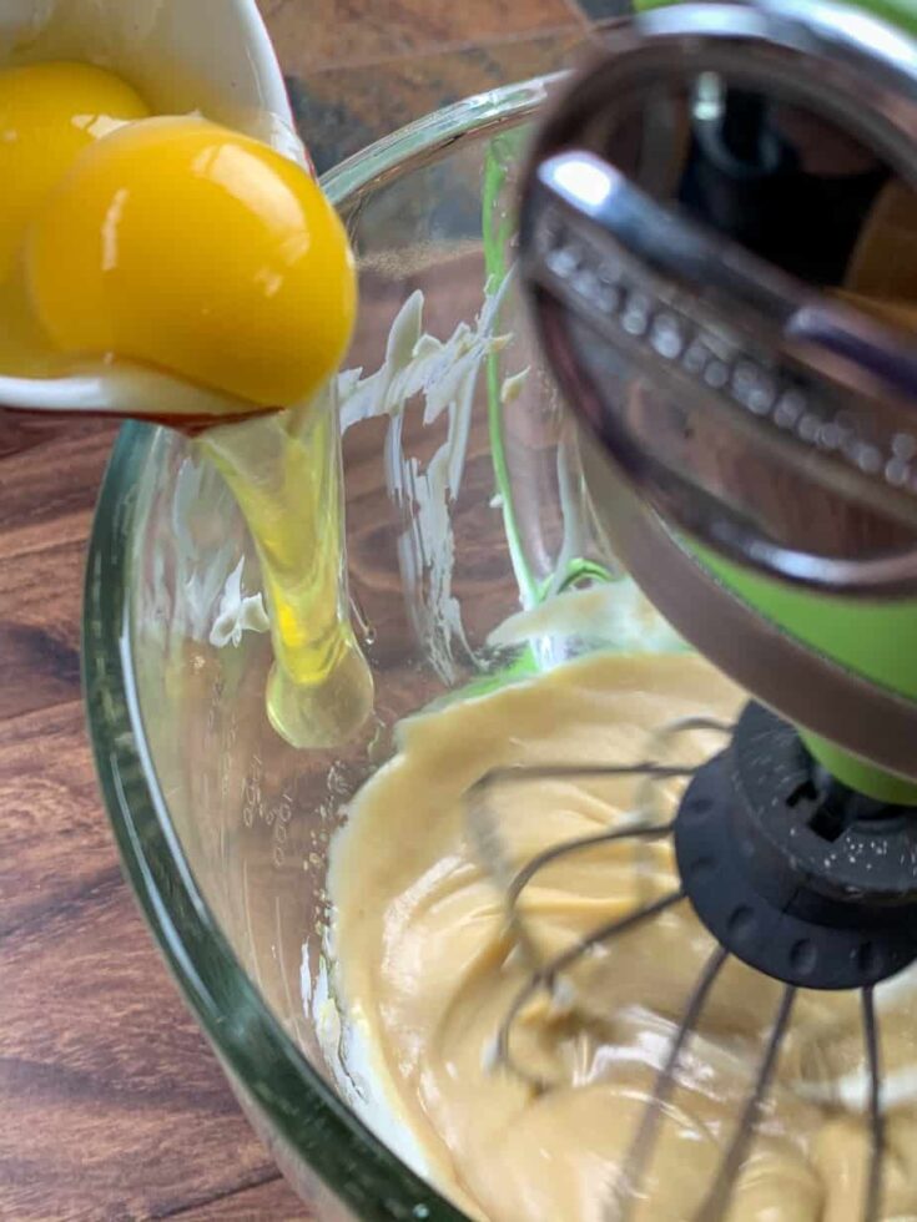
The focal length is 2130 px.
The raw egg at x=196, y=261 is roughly 0.04 m across.
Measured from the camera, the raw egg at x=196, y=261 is 0.26 m away.
